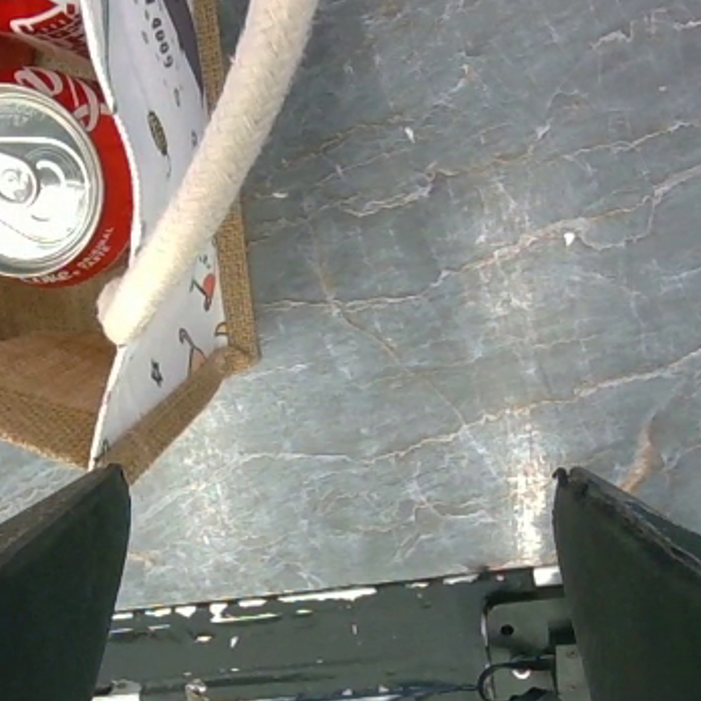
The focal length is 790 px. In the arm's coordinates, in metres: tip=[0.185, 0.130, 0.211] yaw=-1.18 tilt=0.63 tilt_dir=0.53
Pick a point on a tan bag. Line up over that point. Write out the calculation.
Tan bag: at (33, 383)
Where the gripper would land: (386, 324)
Gap right in the picture ≈ -0.103 m
Gap up in the picture ≈ -0.001 m
Picture right, in the arm's axes = (cos(yaw), sin(yaw)) = (cos(-1.18), sin(-1.18)) = (0.381, -0.925)
Picture up, in the arm's axes = (-sin(yaw), cos(yaw)) = (0.925, 0.381)
Move = gap right · picture right + gap up · picture up = -0.103 · (0.381, -0.925) + (-0.001) · (0.925, 0.381) = (-0.040, 0.095) m
New position = tip + move = (0.185, 0.130) + (-0.040, 0.095) = (0.145, 0.225) m
Length of the move = √((-0.040)² + 0.095²) = 0.103 m
Lined up already (within 0.02 m)? 0.103 ≥ 0.02, so no
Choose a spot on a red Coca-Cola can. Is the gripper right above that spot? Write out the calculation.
Red Coca-Cola can: at (29, 184)
Where the gripper would land: (386, 324)
Gap right in the picture ≈ -0.098 m
Gap up in the picture ≈ 0.058 m
Picture right, in the arm's axes = (cos(yaw), sin(yaw)) = (cos(-1.18), sin(-1.18)) = (0.381, -0.925)
Picture up, in the arm's axes = (-sin(yaw), cos(yaw)) = (0.925, 0.381)
Move = gap right · picture right + gap up · picture up = -0.098 · (0.381, -0.925) + 0.058 · (0.925, 0.381) = (0.016, 0.113) m
New position = tip + move = (0.185, 0.130) + (0.016, 0.113) = (0.201, 0.243) m
Length of the move = √(0.016² + 0.113²) = 0.114 m
Lined up (within 0.02 m)? 0.114 ≥ 0.02, so no
